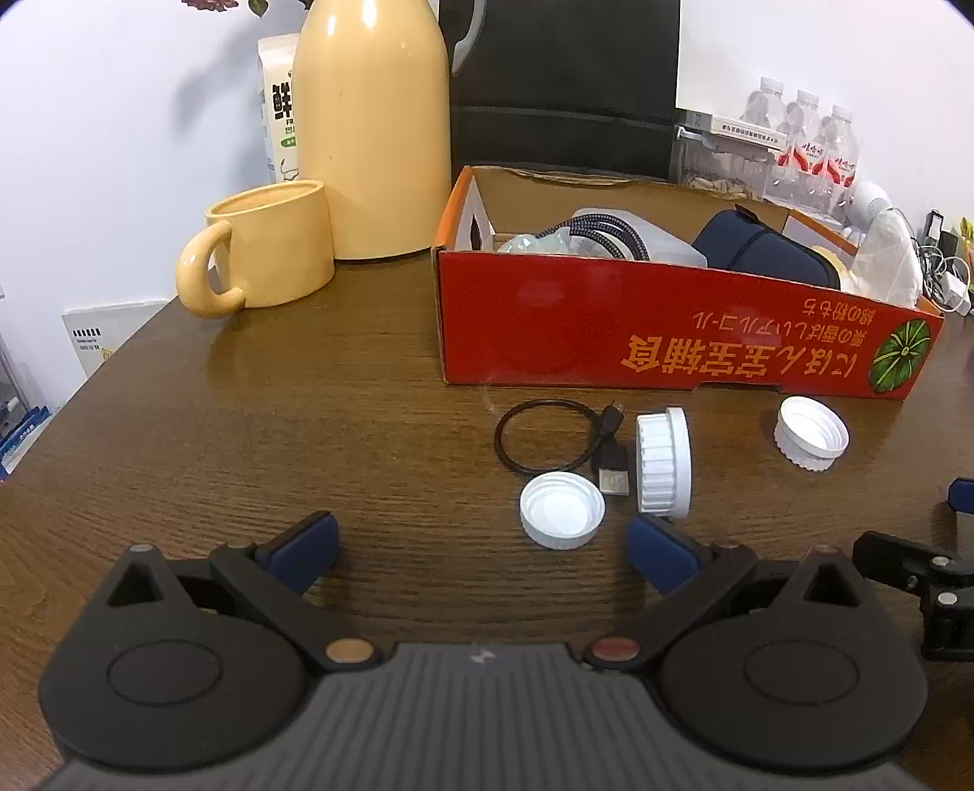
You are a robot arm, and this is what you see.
Q1. If a gripper carried one of them right in front of its camera, which would leave more of the scene visible, the small white cap at pixel (563,509) or the yellow mug?
A1. the small white cap

Q2. Viewing this photo upside down, on which side of the yellow mug does the ribbed white lid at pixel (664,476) appear: left or right?
A2. left

Q3. From the camera's spot, on which side of the ribbed white lid should I tell someone to look for the yellow mug, left or right?
A3. left

